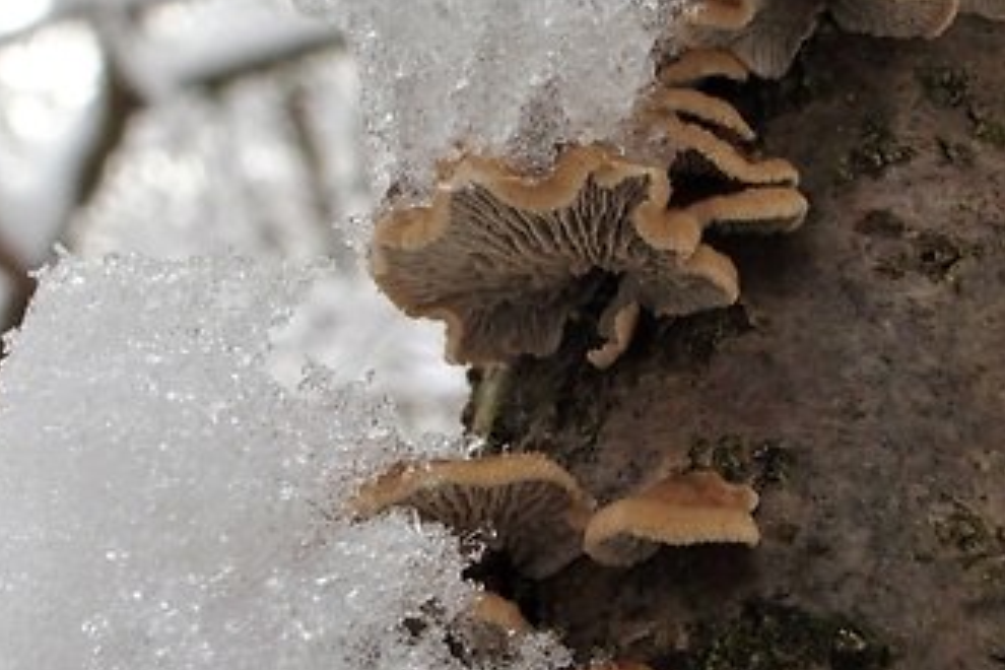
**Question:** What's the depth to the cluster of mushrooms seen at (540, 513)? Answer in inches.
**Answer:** About 8.9 inches.

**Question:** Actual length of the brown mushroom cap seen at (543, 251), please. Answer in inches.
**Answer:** About 1.1 inches.

